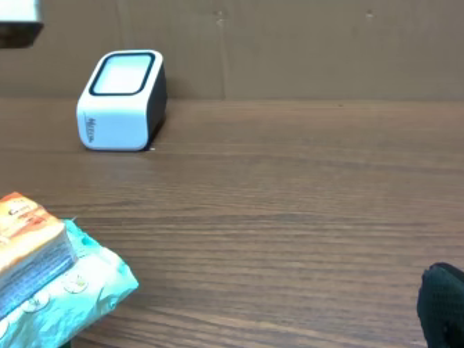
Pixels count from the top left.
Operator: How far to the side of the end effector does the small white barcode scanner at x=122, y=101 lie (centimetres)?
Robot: left by 10.0 cm
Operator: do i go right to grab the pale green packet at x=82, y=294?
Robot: no
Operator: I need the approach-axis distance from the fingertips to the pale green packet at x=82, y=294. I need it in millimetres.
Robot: 83 mm
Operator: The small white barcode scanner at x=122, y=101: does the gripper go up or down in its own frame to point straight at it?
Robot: down
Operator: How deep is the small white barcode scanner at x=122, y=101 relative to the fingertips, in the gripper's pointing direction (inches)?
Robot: 16.1 in
